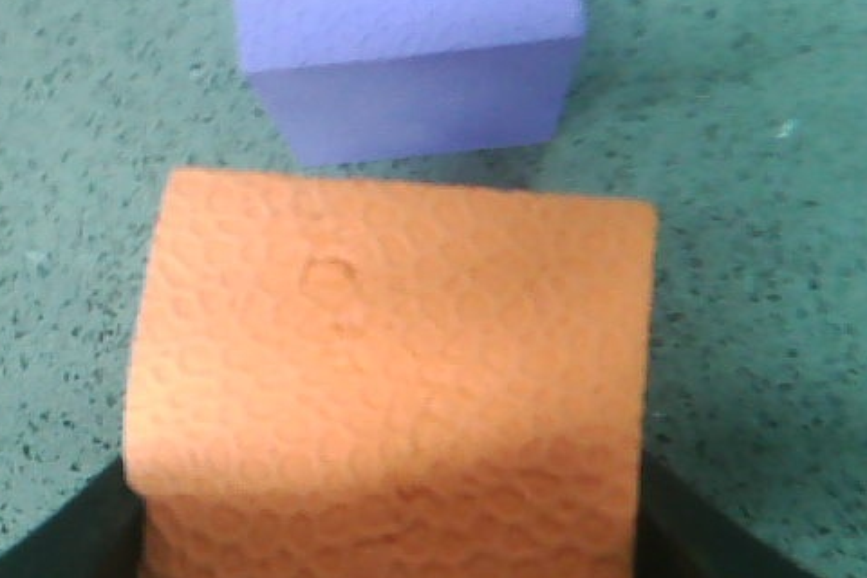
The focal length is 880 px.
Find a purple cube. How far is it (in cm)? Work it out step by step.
Pixel: (407, 27)
Endpoints: (240, 37), (581, 6)
Apparent size = √((581 − 240)² + (37 − 6)²) = 342 px
Actual size ≈ 6.0 cm
Depth = focal length × actual size / apparent size = 880 × 6.0 / 342 = 15.4 cm
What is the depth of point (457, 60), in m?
0.159
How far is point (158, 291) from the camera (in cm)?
10.0
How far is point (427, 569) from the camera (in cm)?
9.1
